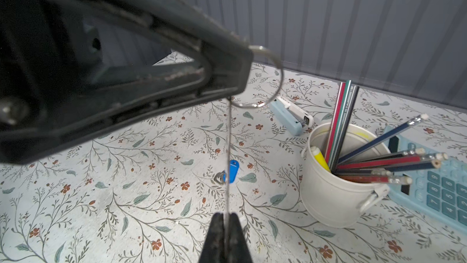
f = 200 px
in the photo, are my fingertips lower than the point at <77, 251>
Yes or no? No.
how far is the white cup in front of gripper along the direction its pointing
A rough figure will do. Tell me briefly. Still 11 cm.
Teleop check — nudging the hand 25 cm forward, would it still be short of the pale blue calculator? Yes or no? No.
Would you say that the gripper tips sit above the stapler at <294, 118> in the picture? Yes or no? No.
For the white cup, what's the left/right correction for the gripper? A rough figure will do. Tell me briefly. Roughly 14 cm to the right for the white cup.
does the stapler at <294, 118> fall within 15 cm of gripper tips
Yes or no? No.
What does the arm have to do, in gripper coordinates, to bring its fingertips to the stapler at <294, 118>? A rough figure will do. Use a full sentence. Move 15 cm to the right, 12 cm down and 31 cm forward.
